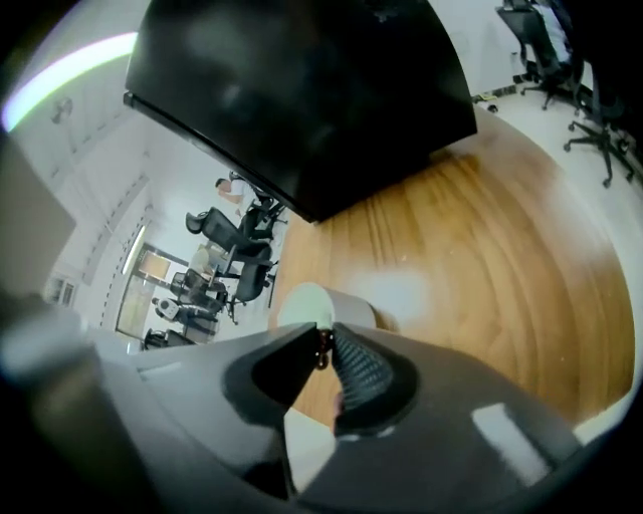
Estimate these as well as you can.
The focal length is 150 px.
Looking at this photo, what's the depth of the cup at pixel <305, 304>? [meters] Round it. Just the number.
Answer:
0.14
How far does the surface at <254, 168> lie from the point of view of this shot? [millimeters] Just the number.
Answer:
228
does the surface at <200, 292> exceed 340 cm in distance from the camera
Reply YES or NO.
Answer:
NO
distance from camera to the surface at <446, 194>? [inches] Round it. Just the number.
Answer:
7
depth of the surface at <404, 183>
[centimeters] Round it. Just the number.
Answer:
23
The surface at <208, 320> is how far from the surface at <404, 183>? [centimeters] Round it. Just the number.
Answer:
394
